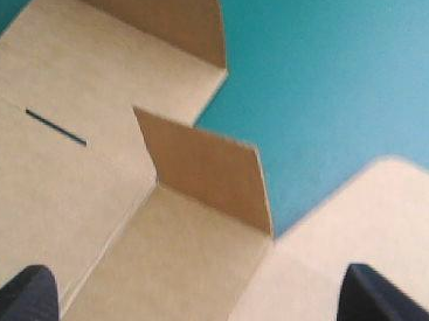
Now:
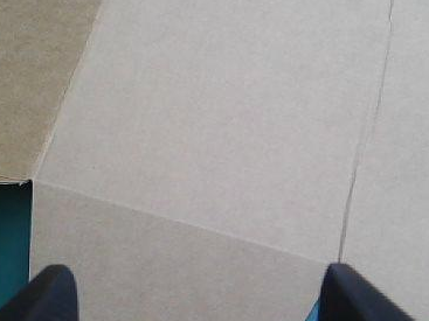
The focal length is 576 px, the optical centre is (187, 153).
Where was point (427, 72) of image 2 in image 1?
out of view
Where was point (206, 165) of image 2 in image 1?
out of view
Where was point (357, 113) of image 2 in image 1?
out of view
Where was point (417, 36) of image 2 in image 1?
out of view
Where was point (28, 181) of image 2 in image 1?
out of view
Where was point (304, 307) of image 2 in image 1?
out of view
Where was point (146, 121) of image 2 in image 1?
out of view
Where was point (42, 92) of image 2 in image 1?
out of view
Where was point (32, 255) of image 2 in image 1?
out of view
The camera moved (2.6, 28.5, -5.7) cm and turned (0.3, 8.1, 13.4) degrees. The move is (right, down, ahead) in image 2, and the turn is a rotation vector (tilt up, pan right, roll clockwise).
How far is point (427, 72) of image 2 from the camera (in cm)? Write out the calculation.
Same point in image 1: out of view, so can't triangulate
Estimated depth ≈ 36.5 cm
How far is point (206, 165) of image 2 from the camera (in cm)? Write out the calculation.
Same point in image 1: out of view, so can't triangulate
Estimated depth ≈ 34.8 cm
